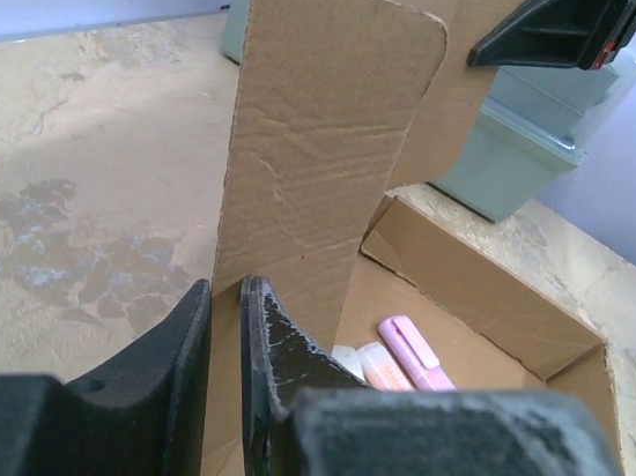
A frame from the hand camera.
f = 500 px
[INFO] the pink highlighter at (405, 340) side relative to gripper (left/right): Right.
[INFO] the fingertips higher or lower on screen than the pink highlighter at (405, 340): Higher.
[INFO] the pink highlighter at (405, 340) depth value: 13.4 in.
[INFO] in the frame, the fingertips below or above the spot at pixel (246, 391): Above.
